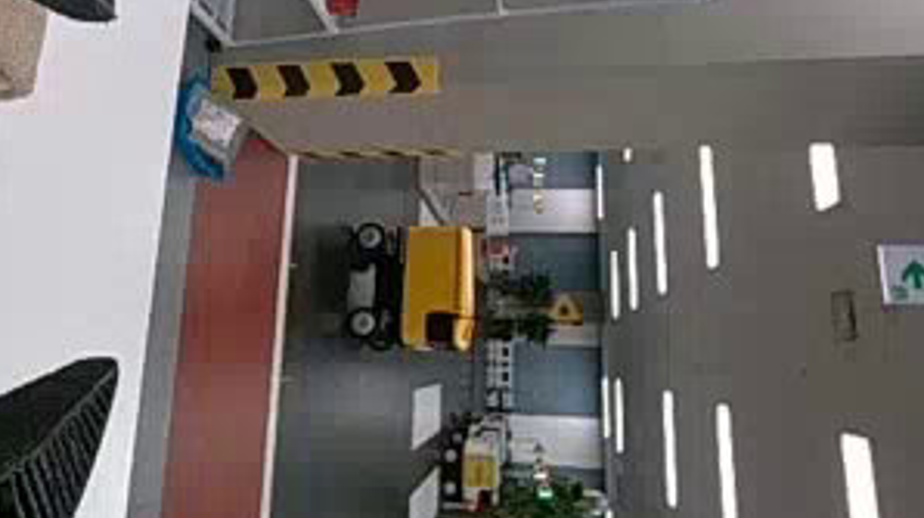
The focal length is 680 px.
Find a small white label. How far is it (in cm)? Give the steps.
Location: (916, 277)
Endpoints: (917, 246), (917, 305)
Size in the image = 305 - 246 = 59 px
Actual size ~ 22.7 cm
Distance = focal length * actual size / size in the image = 680 * 22.7 / 59 = 261.6 cm
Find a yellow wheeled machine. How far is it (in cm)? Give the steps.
Location: (410, 262)
Endpoints: (412, 227), (412, 345)
Size in the image = 345 - 227 = 118 px
Actual size ~ 71.7 cm
Distance = focal length * actual size / size in the image = 680 * 71.7 / 118 = 413.2 cm
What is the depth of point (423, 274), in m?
4.096
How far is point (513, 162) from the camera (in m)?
13.067
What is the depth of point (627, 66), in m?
2.050
